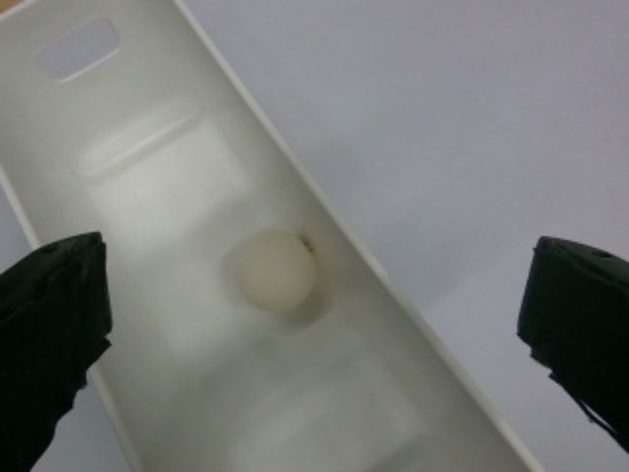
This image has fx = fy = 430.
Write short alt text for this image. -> A pale ball resting inside a white tray, seen between two dark gripper fingers.
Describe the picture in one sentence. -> A pale round ball sits in a long white tray on a light surface, with dark gripper fingers at the left and right edges.
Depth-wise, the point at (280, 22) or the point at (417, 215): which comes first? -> The point at (417, 215).
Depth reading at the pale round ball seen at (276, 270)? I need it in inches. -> 9.0 in.
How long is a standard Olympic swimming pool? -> An Olympic swimming pool is 50 metres long.
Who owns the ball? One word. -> Unknown
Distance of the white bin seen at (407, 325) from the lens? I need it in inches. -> 5.5 in.
